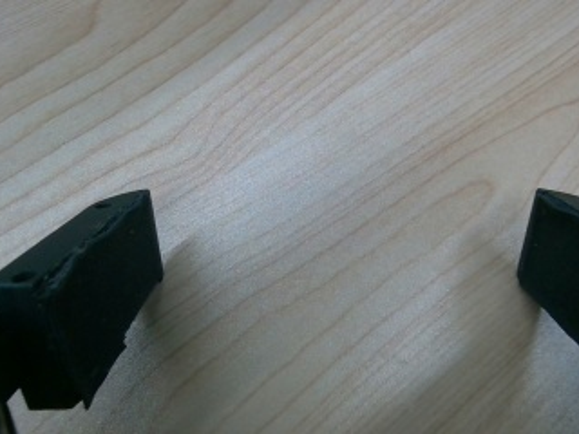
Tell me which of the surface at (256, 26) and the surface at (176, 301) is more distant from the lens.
the surface at (256, 26)
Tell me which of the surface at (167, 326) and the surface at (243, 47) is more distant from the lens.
the surface at (243, 47)
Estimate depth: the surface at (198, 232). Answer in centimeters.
10.4 cm
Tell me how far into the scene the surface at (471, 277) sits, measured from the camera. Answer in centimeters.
9.7 cm
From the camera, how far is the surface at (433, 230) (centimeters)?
10.2 cm
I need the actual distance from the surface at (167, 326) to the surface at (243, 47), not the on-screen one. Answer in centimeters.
8.7 cm
